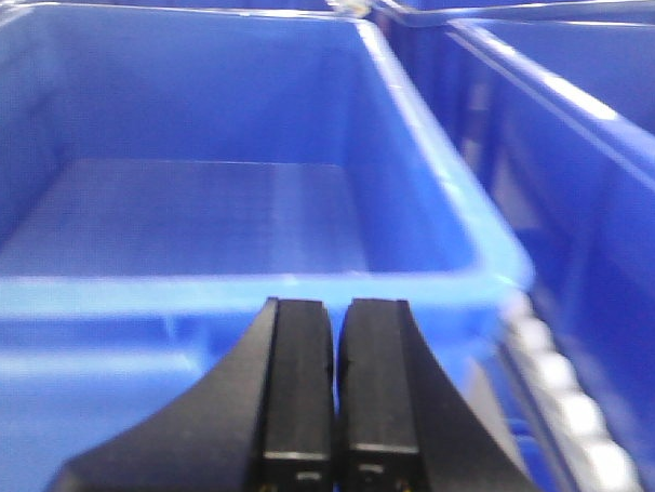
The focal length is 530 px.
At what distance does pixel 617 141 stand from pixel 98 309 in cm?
28.2

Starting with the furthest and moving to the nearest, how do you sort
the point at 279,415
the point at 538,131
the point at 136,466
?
the point at 538,131 > the point at 279,415 > the point at 136,466

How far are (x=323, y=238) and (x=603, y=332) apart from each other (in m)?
0.234

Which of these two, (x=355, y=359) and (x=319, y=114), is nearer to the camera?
(x=355, y=359)

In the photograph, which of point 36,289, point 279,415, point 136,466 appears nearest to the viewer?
point 136,466

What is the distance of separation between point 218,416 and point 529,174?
1.273 ft

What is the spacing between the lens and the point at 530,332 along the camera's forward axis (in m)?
0.410

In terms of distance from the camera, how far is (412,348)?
99 millimetres

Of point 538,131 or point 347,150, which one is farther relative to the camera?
point 347,150

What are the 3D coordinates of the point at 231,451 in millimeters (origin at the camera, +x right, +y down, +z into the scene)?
(-12, 25, 68)

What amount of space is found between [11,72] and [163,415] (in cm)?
46.8

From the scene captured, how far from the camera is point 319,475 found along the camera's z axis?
0.078 m

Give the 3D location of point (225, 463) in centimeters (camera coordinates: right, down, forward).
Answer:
(-1.2, 2.6, 6.5)

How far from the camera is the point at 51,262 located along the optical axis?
42.4 cm

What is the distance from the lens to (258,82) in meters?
0.528

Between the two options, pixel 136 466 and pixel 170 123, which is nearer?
pixel 136 466

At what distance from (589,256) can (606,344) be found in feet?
0.183

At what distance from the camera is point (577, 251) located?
1.190ft

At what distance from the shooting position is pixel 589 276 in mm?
354

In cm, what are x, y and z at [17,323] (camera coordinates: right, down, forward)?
(-8.9, 2.2, 15.4)

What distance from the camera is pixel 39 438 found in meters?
0.190

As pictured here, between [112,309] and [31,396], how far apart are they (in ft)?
0.158

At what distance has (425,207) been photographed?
0.267m
